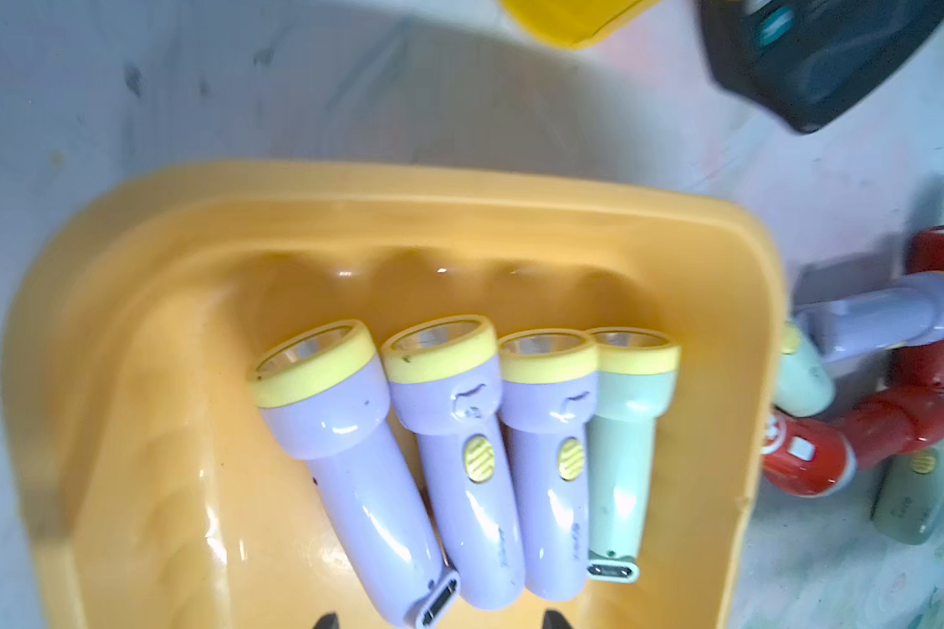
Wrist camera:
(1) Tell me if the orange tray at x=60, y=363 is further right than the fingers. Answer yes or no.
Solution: No
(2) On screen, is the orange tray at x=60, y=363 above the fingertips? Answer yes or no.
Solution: Yes
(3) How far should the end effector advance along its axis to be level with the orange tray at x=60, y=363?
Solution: 2.3 cm
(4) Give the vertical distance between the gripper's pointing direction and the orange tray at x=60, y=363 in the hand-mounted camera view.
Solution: Up 4.8 cm
